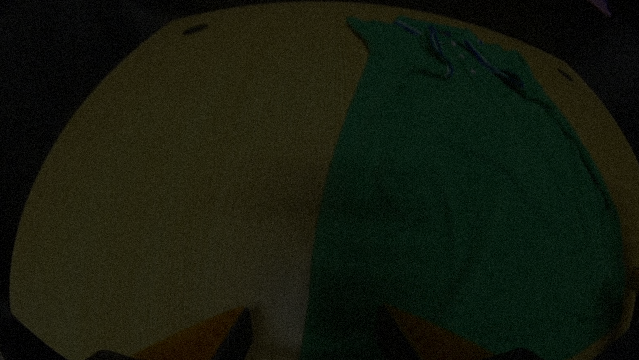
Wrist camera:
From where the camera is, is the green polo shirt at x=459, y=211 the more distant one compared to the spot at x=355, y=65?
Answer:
Nope.
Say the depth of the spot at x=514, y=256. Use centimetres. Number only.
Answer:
15.9
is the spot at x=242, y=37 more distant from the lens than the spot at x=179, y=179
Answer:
Yep.
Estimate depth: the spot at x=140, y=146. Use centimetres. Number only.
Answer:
22.9
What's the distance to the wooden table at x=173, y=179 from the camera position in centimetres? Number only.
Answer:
20.3
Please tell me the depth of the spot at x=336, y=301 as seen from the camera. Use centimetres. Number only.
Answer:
15.1
